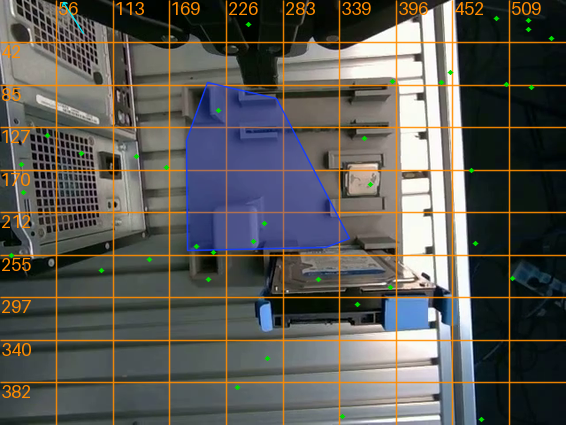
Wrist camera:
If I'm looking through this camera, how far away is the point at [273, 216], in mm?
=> around 358 mm
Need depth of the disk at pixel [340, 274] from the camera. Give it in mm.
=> around 244 mm
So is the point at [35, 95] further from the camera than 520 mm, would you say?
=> no
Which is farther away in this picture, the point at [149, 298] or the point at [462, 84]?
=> the point at [462, 84]
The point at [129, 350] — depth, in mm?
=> around 374 mm
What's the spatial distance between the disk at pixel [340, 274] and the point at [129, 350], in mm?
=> around 266 mm
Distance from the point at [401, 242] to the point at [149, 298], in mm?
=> around 272 mm
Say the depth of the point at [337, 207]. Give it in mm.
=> around 348 mm
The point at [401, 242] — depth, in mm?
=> around 358 mm
